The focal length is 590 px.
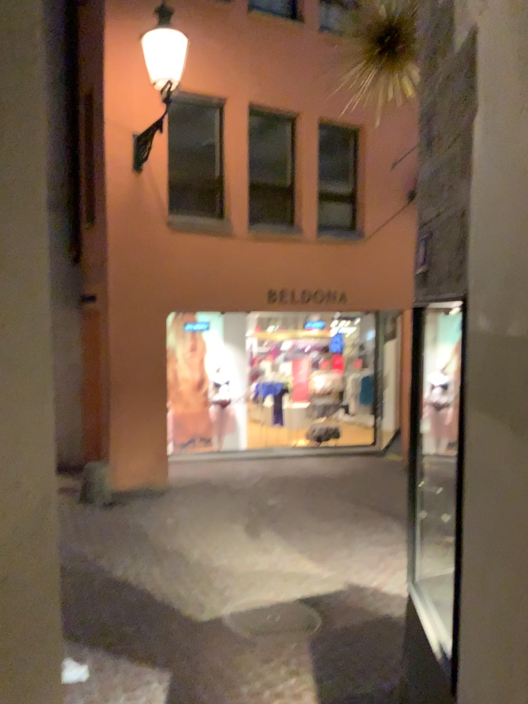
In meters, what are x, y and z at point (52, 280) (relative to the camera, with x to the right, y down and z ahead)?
(-0.62, -0.19, 1.73)

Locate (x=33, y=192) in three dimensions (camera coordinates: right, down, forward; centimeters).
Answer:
(-62, -41, 160)

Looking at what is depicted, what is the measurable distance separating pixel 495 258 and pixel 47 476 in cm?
148

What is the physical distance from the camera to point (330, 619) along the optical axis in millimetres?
4176

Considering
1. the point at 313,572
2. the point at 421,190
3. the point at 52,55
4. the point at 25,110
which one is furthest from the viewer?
the point at 313,572

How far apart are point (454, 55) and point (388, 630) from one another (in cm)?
356

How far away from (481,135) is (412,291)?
41.1 inches

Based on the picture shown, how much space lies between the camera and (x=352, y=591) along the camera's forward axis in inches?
182

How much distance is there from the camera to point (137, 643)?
3.69m

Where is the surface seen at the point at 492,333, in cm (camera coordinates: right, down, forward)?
(71, -4, 182)

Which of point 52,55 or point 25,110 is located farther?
point 52,55

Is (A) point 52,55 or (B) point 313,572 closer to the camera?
(A) point 52,55

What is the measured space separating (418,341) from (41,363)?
73.6 inches

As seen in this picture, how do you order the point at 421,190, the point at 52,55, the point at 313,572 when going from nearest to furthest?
the point at 52,55, the point at 421,190, the point at 313,572

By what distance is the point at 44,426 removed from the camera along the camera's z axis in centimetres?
165

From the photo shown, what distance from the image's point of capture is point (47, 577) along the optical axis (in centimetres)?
171

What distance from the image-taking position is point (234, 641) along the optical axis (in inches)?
150

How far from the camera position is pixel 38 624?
1.66 meters

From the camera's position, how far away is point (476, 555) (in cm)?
182

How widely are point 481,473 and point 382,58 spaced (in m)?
3.10

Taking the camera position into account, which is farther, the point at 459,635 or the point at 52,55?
the point at 459,635

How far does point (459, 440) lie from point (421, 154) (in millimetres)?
1306

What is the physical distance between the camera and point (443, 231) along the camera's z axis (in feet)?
8.04
